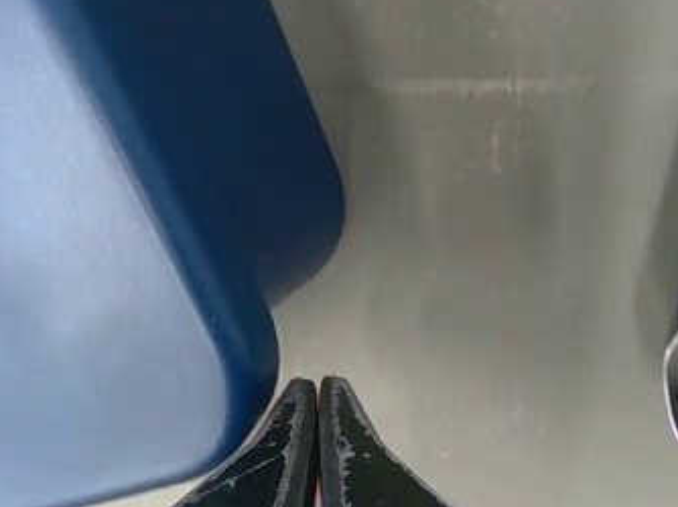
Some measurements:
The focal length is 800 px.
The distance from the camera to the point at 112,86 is 0.104 metres.
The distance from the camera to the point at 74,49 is 0.102 metres.
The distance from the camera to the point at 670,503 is 0.156 metres.
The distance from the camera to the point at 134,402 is 0.118 metres.
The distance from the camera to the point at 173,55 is 0.117 metres.
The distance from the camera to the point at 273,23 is 0.155 metres.
